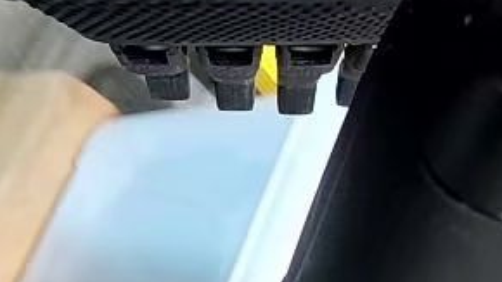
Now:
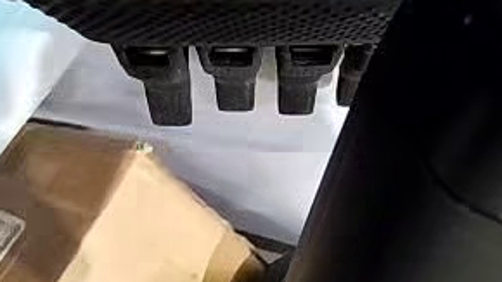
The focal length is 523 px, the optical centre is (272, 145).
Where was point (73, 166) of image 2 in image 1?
hidden
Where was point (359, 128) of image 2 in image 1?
on the gripper
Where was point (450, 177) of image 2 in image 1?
on the gripper
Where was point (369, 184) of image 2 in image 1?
on the gripper
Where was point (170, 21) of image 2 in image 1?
on the gripper
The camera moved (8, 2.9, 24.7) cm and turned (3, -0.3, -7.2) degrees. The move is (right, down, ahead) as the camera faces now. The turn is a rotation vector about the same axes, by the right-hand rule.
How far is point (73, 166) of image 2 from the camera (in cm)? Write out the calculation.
Match in image 1: hidden, so can't triangulate
Depth by eye ≈ 28.3 cm
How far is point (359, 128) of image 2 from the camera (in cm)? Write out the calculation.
Match in image 1: it moves with the camera, so can't triangulate
Depth by eye ≈ 6.3 cm
